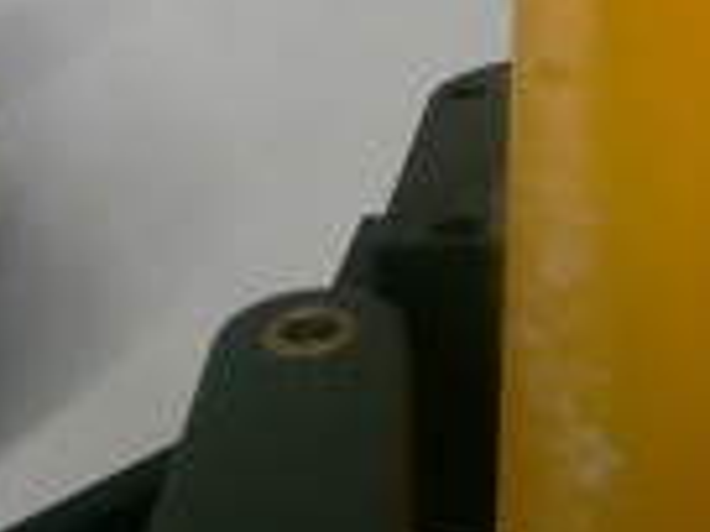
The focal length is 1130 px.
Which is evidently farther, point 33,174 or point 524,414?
point 33,174

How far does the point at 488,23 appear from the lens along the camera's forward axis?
230mm

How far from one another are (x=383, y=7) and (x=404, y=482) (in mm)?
179

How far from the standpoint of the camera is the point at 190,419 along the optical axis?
0.239ft

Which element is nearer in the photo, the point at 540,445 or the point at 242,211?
the point at 540,445

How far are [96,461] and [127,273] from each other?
0.034 meters

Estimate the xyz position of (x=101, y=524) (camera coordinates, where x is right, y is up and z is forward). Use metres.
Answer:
(-0.015, -0.016, 0.079)

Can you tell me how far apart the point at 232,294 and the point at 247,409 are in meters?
0.150

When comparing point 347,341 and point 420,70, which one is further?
point 420,70

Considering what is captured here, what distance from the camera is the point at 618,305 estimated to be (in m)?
0.074

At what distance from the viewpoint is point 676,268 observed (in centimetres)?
7.4

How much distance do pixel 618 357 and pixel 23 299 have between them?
172 millimetres

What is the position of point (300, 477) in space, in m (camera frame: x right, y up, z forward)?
(-0.003, -0.012, 0.067)

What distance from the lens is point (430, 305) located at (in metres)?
0.085

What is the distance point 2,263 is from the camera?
230 millimetres

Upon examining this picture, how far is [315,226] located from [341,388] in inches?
5.93

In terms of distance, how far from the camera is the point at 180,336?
0.727ft

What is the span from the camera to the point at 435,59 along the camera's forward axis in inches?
9.02

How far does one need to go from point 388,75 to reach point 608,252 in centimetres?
15.9

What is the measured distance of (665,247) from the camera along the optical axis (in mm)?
74

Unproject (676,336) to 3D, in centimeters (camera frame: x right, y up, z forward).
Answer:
(2.1, -0.5, 7.3)
